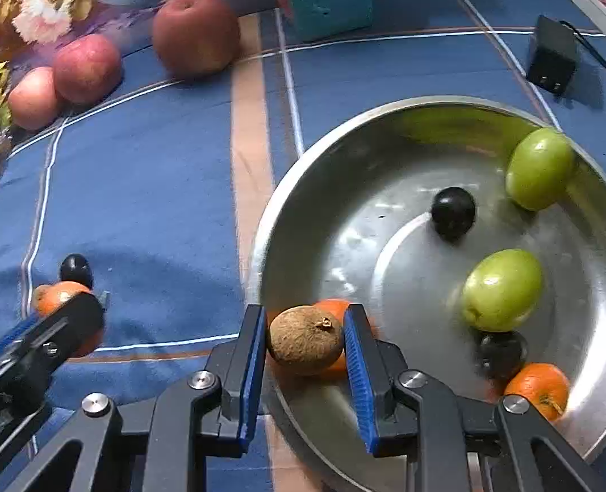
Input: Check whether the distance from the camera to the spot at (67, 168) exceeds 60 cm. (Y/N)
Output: N.
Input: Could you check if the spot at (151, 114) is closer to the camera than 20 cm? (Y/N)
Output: N.
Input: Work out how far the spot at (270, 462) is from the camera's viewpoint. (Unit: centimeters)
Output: The camera is 16.2 cm from the spot at (270, 462).
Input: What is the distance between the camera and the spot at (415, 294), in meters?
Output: It's roughly 0.185 m from the lens.
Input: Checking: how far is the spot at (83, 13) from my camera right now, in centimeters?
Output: It's roughly 25.5 cm from the lens.
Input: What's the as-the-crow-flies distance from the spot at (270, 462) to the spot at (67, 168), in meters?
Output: Close to 0.290 m.
